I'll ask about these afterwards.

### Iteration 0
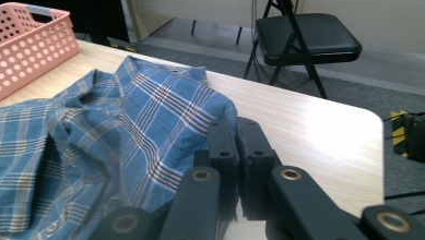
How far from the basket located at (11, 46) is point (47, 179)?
27.7 centimeters
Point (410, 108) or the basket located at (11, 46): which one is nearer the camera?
the basket located at (11, 46)
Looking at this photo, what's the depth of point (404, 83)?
137.3 centimeters
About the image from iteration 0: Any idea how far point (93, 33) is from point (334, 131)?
142.5 centimeters
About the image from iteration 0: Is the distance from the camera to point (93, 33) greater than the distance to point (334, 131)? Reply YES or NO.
YES

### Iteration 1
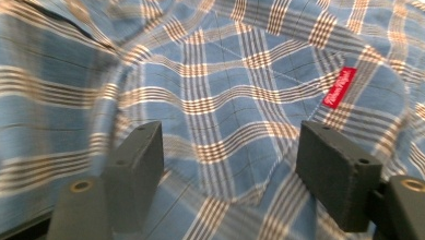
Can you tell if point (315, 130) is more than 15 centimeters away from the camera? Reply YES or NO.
NO
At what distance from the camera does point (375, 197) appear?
6.4 centimeters
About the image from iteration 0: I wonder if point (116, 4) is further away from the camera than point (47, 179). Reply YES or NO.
YES
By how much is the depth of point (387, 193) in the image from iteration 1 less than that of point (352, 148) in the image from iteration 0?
24.9 centimeters
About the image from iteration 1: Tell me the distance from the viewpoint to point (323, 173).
8.0 centimeters
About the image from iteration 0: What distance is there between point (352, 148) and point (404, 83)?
143.2 centimeters
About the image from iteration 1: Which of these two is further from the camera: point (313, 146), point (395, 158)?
point (395, 158)
